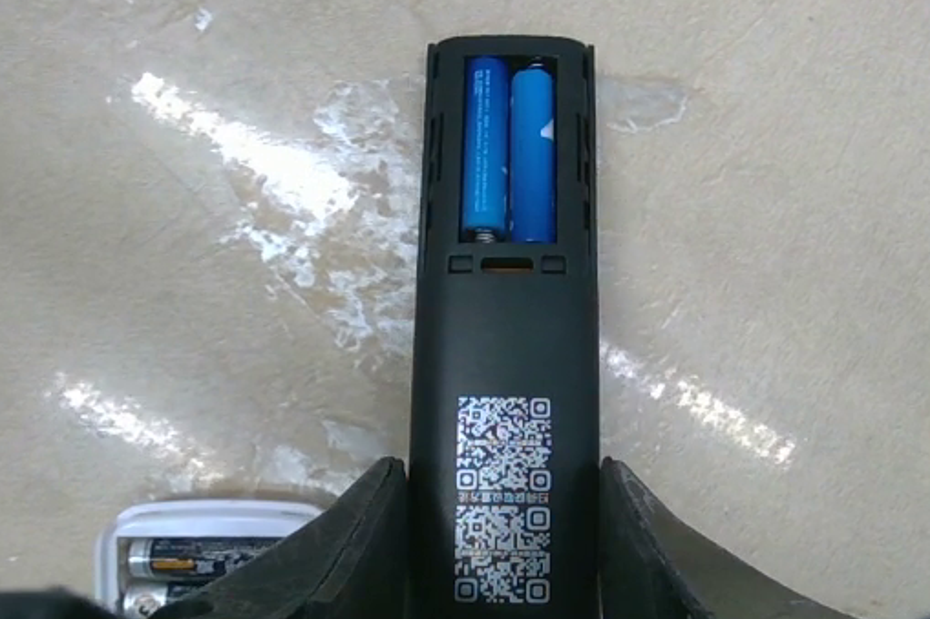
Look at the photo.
the grey battery seen at <154, 557> from gripper fingertips	83 mm
